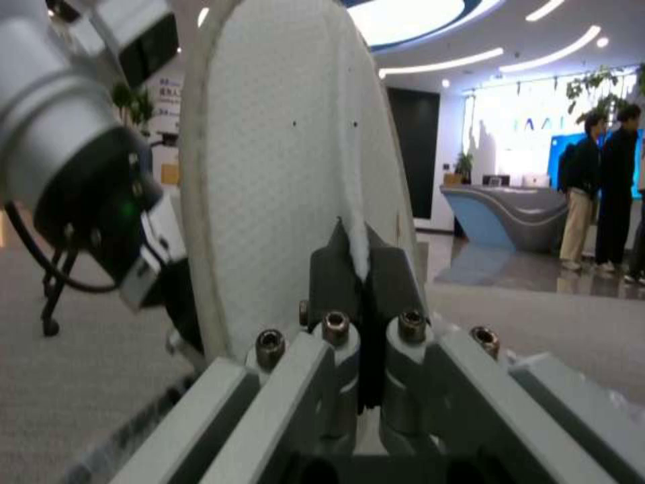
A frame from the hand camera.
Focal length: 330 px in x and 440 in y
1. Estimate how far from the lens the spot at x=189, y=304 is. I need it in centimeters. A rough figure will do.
18 cm
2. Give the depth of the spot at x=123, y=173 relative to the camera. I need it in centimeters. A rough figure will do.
18 cm
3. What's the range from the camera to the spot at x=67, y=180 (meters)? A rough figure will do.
0.17 m
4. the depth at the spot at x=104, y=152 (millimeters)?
177 mm
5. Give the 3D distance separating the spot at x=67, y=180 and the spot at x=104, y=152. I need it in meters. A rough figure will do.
0.02 m
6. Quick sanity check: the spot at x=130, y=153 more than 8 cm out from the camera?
yes
